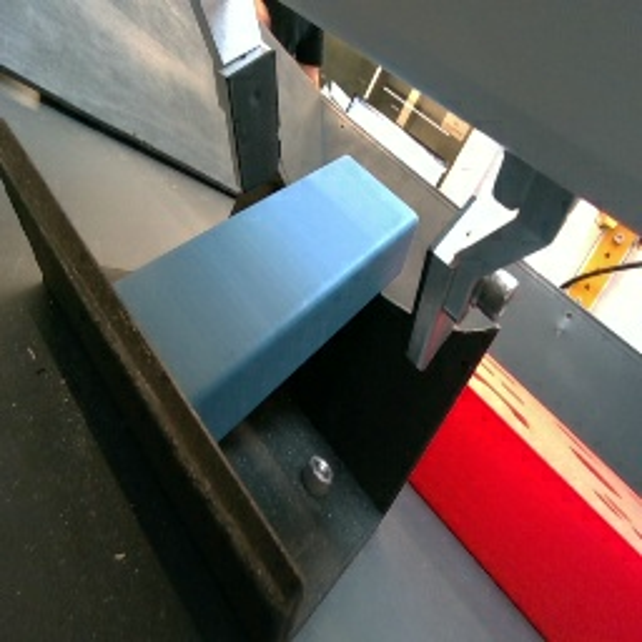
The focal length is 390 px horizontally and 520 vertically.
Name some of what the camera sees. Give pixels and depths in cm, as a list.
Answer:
- fixture (352, 430): 15.7 cm
- silver plate (462, 264): 10.6 cm

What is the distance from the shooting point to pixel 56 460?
9.2 cm

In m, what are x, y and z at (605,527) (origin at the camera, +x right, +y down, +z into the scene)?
(0.126, 0.067, 0.167)

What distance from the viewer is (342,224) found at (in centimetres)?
13.8

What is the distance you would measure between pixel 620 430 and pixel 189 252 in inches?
21.18

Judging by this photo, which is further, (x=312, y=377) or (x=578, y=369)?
(x=578, y=369)

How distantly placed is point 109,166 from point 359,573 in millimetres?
238

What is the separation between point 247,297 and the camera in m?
0.113

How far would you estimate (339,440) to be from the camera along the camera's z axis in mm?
159

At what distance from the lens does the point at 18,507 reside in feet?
0.261

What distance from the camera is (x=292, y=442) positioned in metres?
0.147

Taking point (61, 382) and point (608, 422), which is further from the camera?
point (608, 422)

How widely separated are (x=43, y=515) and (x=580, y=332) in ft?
1.867

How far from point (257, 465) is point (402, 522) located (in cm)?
8.0

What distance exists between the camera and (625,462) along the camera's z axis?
0.452 m

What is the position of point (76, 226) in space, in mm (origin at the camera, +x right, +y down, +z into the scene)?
(-106, -32, 174)

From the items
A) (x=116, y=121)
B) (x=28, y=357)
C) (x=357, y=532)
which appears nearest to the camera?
(x=28, y=357)

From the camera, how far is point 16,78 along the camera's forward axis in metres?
0.244
